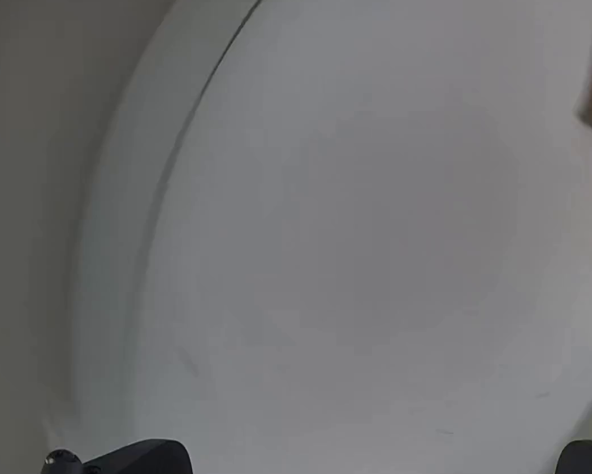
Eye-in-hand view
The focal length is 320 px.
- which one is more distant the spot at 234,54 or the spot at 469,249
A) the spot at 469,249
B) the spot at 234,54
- B
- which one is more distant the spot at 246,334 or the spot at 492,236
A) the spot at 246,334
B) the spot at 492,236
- A
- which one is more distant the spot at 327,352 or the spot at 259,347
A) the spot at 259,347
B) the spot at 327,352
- A
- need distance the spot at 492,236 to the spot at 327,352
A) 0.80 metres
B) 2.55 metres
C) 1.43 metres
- A
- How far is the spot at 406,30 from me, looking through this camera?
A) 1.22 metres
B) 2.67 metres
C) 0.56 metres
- A
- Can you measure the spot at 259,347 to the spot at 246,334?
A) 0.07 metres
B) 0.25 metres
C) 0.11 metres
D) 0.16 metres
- C
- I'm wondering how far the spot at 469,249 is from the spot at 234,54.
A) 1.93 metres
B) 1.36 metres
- A
